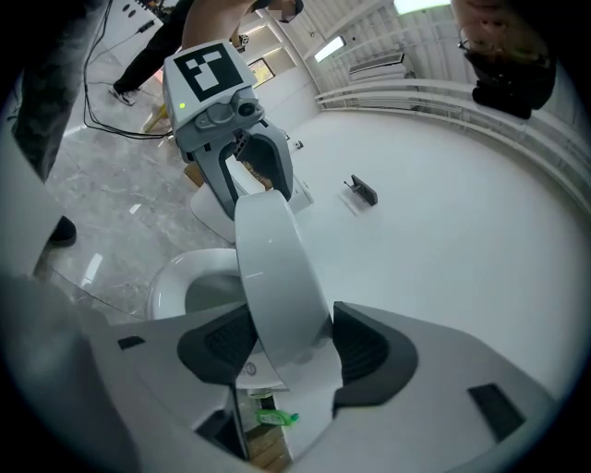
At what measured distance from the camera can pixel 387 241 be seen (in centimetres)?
70.8

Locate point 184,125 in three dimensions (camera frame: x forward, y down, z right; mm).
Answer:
(102, -118, -119)

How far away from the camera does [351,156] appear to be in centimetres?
135.4

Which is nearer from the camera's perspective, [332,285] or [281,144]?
[281,144]

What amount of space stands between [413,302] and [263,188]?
1274 mm

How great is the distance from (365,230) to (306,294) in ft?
2.812

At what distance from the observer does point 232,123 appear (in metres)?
0.123

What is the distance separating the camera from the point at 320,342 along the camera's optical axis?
8.2 cm

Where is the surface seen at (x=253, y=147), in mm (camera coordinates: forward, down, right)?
(179, -128, -59)

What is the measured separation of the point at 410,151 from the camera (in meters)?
0.975

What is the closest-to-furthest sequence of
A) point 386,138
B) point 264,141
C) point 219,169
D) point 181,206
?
point 219,169
point 264,141
point 181,206
point 386,138

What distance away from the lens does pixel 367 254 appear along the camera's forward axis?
0.729 metres

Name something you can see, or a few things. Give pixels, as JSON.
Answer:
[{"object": "toilet bowl", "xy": [186, 287]}]

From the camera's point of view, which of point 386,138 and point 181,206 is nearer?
point 181,206

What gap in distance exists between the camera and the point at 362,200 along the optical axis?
3.144ft

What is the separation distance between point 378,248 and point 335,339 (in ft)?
2.546

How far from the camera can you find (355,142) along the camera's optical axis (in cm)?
150.1

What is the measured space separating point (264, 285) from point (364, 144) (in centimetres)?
191.2
